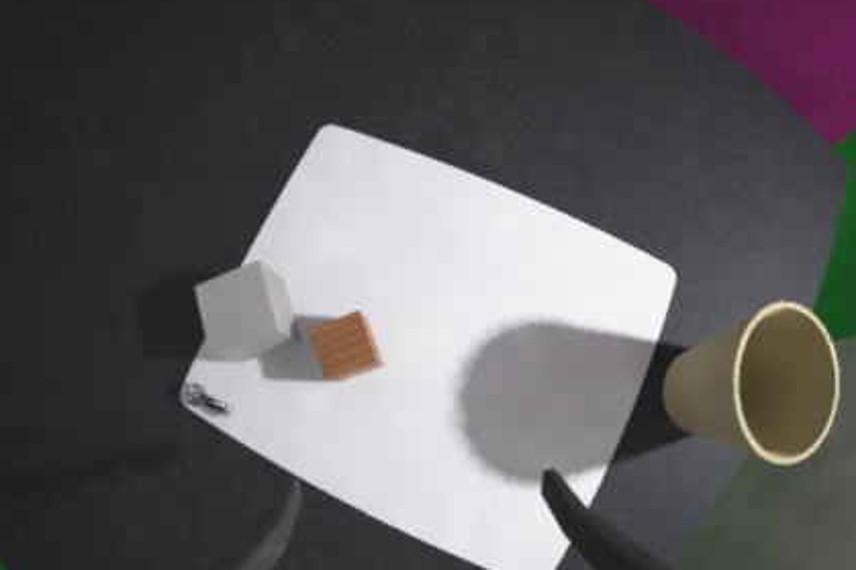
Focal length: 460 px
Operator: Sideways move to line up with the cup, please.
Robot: Maybe 8.6 inches to the right.
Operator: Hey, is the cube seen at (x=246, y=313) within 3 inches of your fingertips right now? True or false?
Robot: False.
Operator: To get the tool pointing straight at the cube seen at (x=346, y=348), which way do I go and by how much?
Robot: Translate 1.4 inches to the left and 0.7 inches up.
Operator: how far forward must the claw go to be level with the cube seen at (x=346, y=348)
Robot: Around 4.6 inches to go.
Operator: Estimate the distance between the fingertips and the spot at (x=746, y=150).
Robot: My estimate: 14.5 inches.
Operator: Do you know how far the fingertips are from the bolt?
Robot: About 7.5 inches from the bolt.
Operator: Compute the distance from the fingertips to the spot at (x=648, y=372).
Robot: 7.8 inches.
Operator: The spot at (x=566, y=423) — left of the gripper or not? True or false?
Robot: False.
